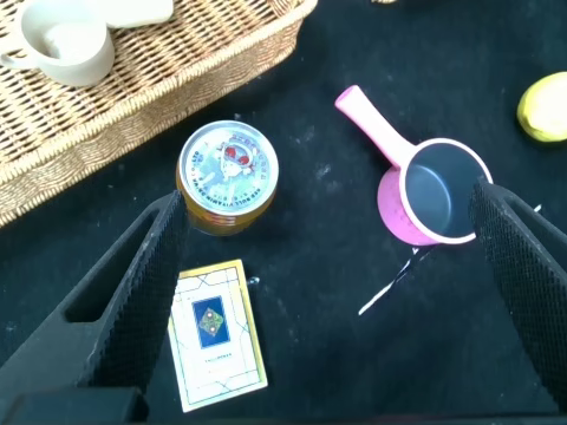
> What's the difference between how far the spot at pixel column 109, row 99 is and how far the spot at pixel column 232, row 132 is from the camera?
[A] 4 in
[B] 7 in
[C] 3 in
C
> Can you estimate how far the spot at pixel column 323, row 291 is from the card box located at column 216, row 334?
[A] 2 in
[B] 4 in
B
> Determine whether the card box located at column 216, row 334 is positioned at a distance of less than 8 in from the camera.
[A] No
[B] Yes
A
